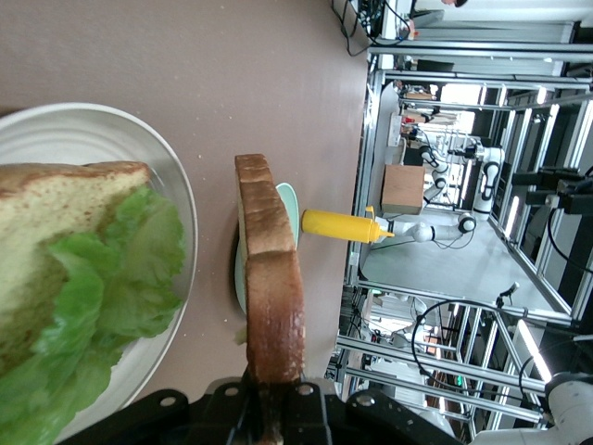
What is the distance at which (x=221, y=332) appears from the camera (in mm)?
448

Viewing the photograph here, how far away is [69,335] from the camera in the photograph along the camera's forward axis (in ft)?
0.589

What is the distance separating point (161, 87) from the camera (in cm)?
28.1

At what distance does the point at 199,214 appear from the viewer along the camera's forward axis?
361 millimetres

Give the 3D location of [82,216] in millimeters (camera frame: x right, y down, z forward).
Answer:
(-113, -5, 186)

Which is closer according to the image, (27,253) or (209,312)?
(27,253)

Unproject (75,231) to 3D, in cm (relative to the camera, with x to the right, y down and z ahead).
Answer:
(-11.4, 0.3, 18.1)

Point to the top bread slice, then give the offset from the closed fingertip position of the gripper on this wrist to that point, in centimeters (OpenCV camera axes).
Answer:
(271, 279), offset (0.1, -4.4, -4.0)

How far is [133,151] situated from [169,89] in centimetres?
7.5

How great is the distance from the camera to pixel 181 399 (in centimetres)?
11.3

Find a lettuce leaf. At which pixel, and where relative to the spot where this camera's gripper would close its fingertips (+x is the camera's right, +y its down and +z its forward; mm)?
(89,315), offset (-101, -15, 25)

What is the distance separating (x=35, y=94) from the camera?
18.8 centimetres

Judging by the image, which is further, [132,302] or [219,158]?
[219,158]

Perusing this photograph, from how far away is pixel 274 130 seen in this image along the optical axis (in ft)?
1.705

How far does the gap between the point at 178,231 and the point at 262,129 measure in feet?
0.874

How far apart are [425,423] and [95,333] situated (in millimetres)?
187

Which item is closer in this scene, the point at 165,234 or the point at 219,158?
the point at 165,234

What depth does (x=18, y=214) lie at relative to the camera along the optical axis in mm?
152

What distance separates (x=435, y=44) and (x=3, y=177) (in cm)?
140.4
